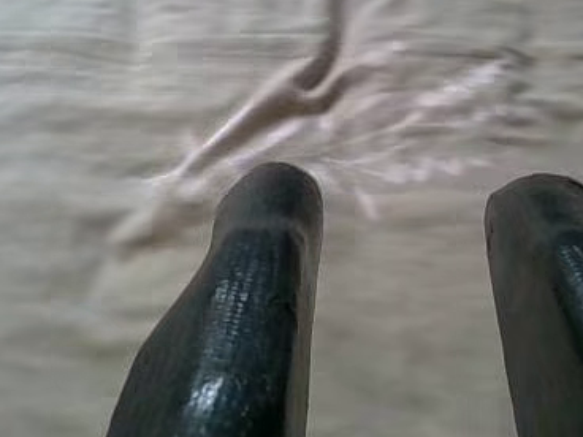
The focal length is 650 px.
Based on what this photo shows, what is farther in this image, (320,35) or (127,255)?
(320,35)

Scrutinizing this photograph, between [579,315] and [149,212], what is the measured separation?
0.336 meters

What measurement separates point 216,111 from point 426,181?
5.56 inches

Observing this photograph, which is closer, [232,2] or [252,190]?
[252,190]

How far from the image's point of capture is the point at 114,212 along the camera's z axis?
1.252ft

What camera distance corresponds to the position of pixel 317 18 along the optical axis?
0.446 metres

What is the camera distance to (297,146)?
398 mm

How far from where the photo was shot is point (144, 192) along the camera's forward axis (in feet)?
1.268

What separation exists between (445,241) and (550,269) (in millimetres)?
299

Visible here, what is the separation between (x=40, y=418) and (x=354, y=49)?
0.946ft

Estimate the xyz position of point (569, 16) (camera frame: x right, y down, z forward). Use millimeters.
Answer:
(202, -147, 436)

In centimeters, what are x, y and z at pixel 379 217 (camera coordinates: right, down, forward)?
(5.2, -0.1, 37.4)

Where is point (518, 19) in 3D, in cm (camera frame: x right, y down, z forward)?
(16.4, -14.4, 43.8)

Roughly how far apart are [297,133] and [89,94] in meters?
0.138

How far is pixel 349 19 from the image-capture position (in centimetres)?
44.6

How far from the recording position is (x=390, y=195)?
38.1 cm

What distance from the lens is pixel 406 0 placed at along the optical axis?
1.479ft

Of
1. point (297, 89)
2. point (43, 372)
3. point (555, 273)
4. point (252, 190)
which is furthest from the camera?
point (297, 89)

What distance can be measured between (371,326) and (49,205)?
0.652 feet

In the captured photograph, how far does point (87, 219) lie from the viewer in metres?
0.380

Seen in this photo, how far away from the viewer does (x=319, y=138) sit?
0.401 m

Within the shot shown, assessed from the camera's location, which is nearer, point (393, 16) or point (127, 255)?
point (127, 255)

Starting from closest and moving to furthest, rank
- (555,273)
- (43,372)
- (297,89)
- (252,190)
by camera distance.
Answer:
(555,273)
(252,190)
(43,372)
(297,89)
